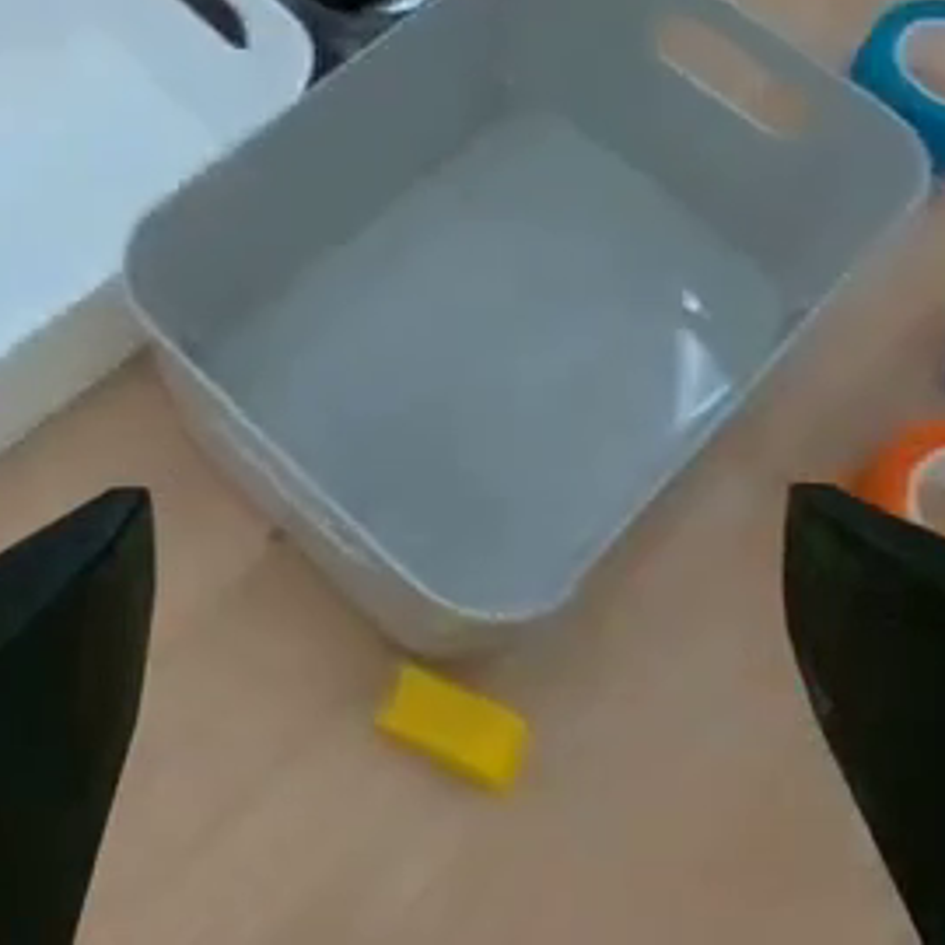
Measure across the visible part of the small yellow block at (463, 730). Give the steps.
Actual span ~ 3.5 cm
Edges: (394, 695), (519, 758)
Apparent span = sqrt((519 - 394)**2 + (758 - 695)**2) = 140 px
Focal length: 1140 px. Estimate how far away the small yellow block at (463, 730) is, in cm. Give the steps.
Distance = focal length * actual span / apparent span = 1140 * 3.5 / 140 = 28.5 cm
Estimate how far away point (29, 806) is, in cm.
7.7
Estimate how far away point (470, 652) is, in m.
0.308
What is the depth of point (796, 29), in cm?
43.9
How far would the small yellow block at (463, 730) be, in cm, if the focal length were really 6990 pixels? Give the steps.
Distance = focal length * actual span / apparent span = 6990 * 3.5 / 140 = 174.8 cm
